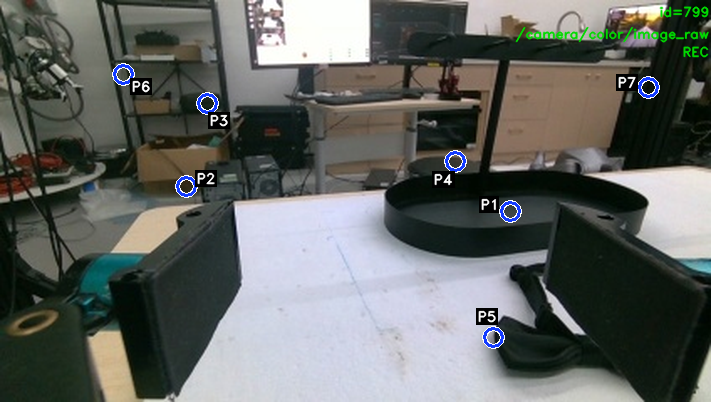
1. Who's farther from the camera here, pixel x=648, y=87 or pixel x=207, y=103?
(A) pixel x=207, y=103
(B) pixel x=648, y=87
(A) pixel x=207, y=103
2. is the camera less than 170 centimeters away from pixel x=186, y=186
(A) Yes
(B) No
(B) No
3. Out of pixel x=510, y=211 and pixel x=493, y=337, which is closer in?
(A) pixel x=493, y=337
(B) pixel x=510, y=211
(A) pixel x=493, y=337
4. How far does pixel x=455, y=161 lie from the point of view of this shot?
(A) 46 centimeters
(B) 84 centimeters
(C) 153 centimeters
(C) 153 centimeters
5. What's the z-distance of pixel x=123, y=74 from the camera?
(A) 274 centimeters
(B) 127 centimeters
(A) 274 centimeters
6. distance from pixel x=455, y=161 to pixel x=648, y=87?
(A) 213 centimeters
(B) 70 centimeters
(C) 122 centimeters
(B) 70 centimeters
